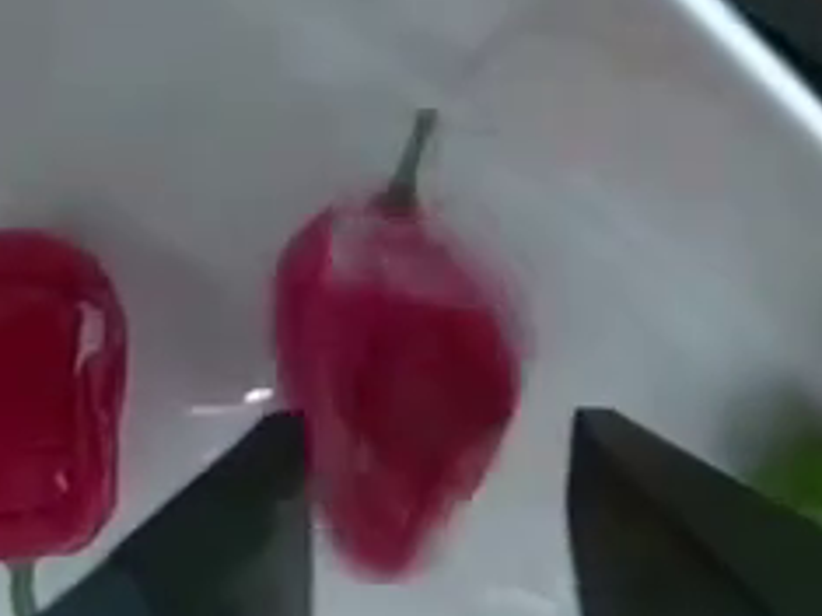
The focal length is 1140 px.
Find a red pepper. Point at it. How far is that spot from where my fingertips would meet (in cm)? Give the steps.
Where the fingertips would meet: at (465, 462), depth ≈ 10.9 cm
Red pepper: at (400, 383), depth ≈ 11.5 cm
Ahead = object depth − fingertip depth = 11.5 − 10.9 = 0.6 cm
Right of the fingertips ≈ -0.6 cm
Down from the fingertips ≈ -0.7 cm
Straight-line distance = √(ahead² + right² + down²) = √(0.6² + (-0.6)² + (-0.7)²) = 1.1 cm
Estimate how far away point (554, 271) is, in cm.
13.7
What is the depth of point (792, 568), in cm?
7.3
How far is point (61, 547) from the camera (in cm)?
11.7
